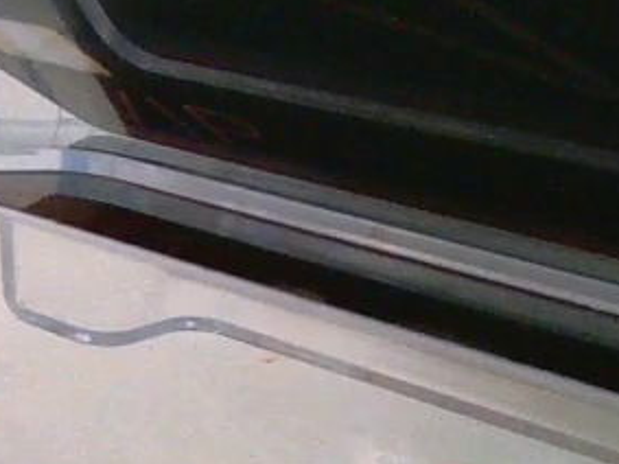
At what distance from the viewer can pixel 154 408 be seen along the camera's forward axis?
0.130 metres

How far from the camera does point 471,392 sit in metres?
0.107

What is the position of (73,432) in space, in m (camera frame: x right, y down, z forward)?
(-0.038, 0.032, 0.138)

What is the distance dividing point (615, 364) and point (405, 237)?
0.027m

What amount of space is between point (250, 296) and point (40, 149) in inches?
1.54

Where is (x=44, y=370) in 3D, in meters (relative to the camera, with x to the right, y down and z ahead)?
(-0.043, 0.022, 0.137)

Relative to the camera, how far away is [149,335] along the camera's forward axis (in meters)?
0.126

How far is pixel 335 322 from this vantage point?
0.112m

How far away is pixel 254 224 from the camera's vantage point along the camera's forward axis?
10.9 cm

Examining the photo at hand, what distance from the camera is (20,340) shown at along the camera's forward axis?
0.138 metres

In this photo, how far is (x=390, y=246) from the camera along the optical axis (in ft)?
0.334

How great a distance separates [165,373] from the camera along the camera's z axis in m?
0.127

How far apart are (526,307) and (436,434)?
0.077ft

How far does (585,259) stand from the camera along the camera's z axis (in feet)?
0.301

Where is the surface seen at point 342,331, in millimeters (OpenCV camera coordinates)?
(4, 13, 112)
